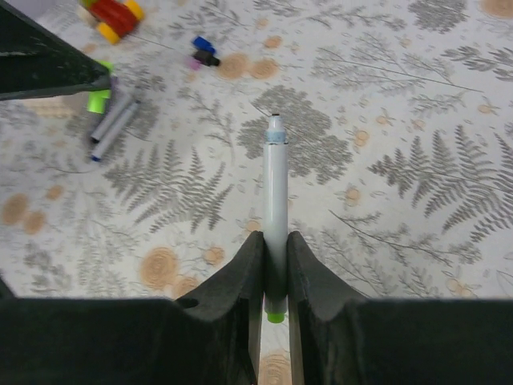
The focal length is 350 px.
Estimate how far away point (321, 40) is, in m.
0.382
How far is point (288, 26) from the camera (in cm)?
40.2
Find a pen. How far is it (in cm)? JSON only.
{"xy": [275, 168], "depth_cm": 12.3}
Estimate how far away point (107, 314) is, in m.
0.033
